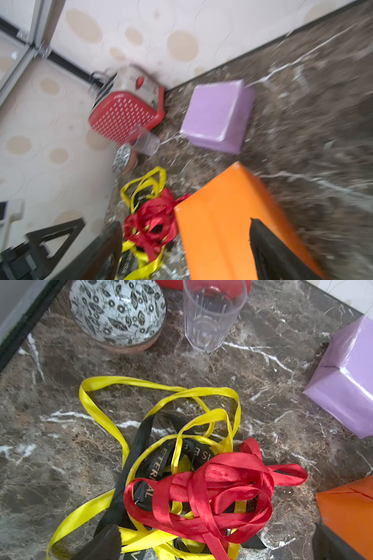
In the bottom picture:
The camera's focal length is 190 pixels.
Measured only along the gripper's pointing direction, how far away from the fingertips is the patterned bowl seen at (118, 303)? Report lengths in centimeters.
27 cm

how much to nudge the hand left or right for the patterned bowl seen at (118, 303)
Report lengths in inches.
6 in to the left

